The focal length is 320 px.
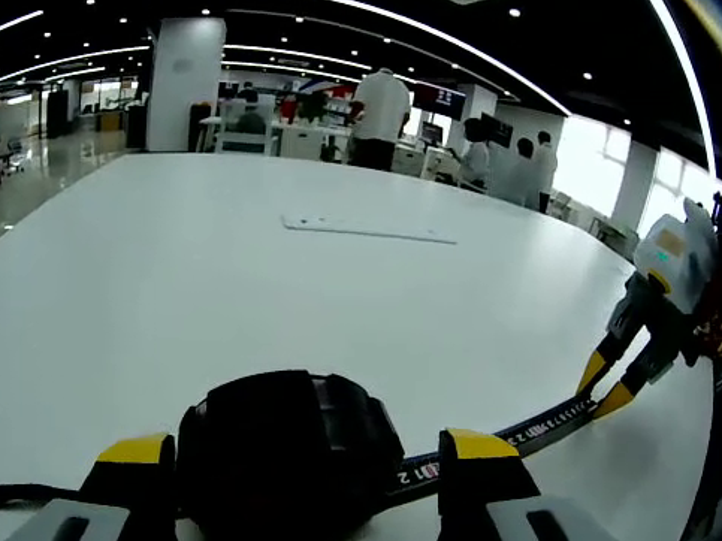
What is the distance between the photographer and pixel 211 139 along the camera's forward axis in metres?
3.038

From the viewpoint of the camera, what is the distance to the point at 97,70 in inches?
141.15

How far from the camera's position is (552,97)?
4.704m

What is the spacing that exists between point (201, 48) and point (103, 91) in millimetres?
2173

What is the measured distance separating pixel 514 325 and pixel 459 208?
550 mm

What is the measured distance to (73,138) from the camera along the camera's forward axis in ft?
11.650

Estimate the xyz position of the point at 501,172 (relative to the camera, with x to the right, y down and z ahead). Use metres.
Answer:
(0.748, -0.512, 1.502)

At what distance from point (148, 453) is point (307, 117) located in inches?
153.89

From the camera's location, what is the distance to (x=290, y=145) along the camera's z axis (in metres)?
3.130

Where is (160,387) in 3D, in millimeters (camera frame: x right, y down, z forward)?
(-123, 73, 160)

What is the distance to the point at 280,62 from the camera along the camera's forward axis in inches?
209.75

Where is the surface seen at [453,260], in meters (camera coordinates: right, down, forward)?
(0.139, -0.015, 0.462)

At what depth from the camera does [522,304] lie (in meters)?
0.394

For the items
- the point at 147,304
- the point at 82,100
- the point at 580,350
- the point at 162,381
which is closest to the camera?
the point at 162,381

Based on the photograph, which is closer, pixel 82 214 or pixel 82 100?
pixel 82 214

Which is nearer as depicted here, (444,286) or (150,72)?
(444,286)

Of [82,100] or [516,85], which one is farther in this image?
[516,85]

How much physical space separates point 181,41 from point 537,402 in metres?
6.214

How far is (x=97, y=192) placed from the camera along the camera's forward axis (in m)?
0.418

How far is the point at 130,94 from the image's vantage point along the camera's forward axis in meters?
4.108

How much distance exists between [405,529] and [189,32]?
6.269m

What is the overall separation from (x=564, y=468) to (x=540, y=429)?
1.62 inches

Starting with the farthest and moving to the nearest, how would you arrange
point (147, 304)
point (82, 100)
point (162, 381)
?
point (82, 100)
point (147, 304)
point (162, 381)
